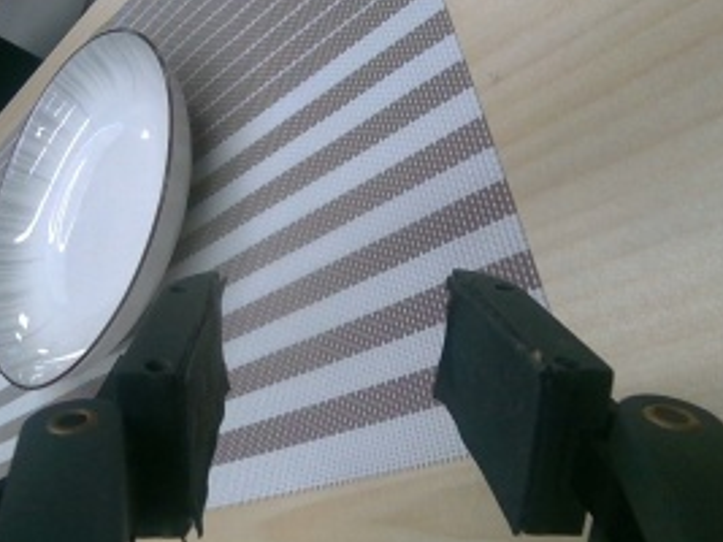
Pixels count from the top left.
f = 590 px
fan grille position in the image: Fan grille not found
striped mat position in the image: x=345, y=180
